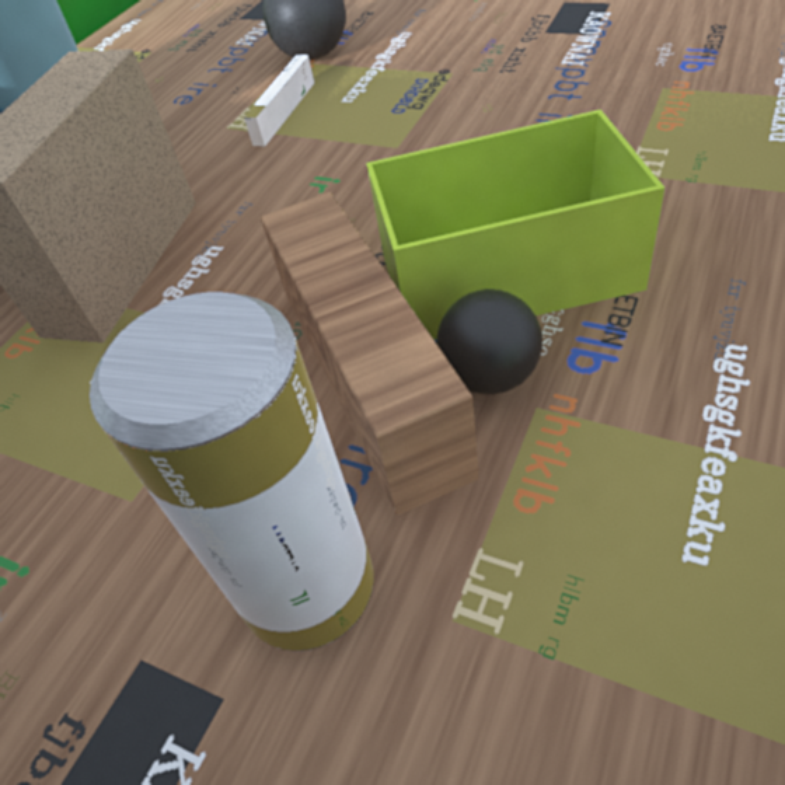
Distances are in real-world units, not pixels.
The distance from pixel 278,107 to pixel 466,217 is 20.6 cm.
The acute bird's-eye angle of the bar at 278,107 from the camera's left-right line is 71°.
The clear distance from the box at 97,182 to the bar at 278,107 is 7.3 cm.
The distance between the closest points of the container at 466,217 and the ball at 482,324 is 0.9 cm.
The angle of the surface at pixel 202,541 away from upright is 0°.
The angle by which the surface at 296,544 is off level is 90°.
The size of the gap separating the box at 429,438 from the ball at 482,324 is 0.8 cm.
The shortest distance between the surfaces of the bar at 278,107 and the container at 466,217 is 16.5 cm.
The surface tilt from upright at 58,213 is 0°.
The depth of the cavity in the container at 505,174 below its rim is 5.8 cm.
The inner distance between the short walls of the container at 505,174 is 11.9 cm.
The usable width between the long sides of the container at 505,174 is 7.0 cm.
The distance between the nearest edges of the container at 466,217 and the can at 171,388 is 10.8 cm.
